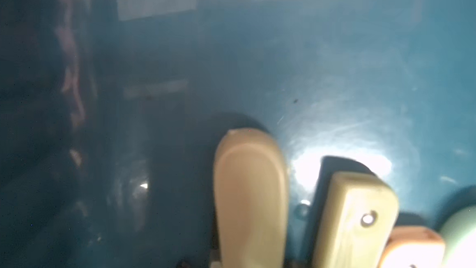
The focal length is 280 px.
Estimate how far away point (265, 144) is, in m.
0.076
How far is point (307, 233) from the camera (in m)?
0.092
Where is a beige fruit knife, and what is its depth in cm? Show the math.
Pixel: (249, 167)
Opposite edges: (220, 249), (284, 249)
Size in pixels = 284 - 220 = 64 px
True size ≈ 1.9 cm
Distance = focal length × true size / size in pixels = 280 × 1.9 / 64 = 8.3 cm
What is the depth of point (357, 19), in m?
0.075
